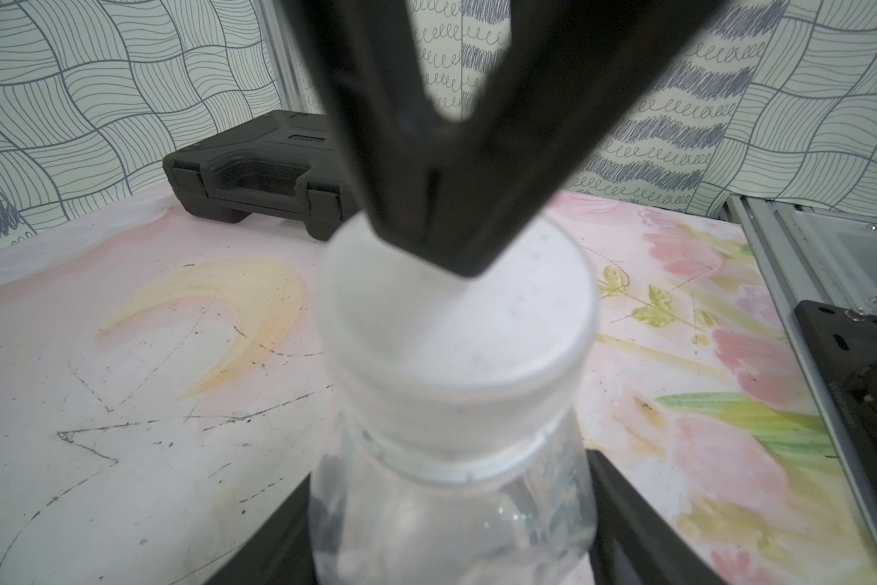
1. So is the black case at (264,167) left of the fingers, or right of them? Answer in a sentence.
Measured against the claw, the black case at (264,167) lies left.
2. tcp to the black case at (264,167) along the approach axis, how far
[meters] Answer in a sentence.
The forward offset of the black case at (264,167) from the gripper's fingertips along the tool axis is 0.307 meters.
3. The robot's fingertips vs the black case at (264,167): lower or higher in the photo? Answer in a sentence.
The robot's fingertips are lower in the photo.
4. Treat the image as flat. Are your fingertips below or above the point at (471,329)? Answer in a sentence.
The fingertips appear below the point at (471,329) in the image.
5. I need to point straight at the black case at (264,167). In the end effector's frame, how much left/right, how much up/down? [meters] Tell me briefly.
Move 0.212 meters to the left and 0.033 meters up.
